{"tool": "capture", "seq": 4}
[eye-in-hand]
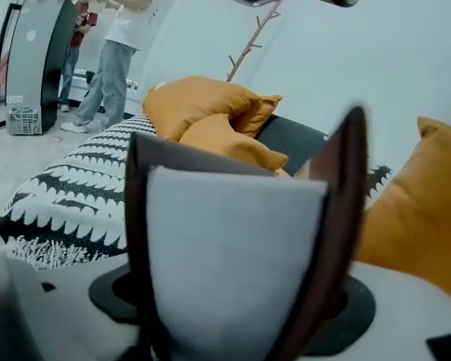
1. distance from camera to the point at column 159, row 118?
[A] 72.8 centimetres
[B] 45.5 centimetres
B
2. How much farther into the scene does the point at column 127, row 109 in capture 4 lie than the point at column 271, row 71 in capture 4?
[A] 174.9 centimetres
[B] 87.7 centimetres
B
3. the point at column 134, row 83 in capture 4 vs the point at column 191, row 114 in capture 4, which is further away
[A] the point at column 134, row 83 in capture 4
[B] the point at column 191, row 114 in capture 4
A
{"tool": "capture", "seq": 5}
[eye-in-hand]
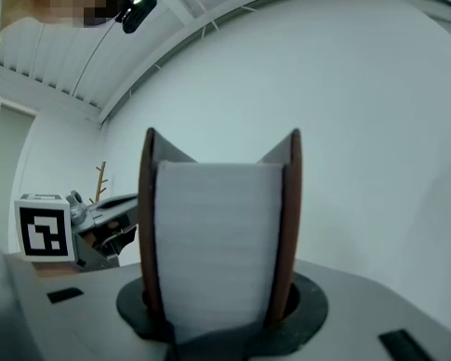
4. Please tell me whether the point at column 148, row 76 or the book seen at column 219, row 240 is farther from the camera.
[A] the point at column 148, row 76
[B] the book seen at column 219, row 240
A
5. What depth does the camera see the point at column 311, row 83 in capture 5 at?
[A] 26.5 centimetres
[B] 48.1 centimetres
B
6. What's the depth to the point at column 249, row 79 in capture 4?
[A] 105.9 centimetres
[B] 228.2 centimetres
A
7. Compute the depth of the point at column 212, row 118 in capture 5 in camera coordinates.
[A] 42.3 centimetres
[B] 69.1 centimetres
B
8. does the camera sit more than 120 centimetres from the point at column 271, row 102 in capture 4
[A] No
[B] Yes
A
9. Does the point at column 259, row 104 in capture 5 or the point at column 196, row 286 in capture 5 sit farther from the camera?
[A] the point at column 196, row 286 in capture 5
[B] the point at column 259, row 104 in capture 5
B
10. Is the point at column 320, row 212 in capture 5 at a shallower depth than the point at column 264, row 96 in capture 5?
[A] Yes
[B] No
A
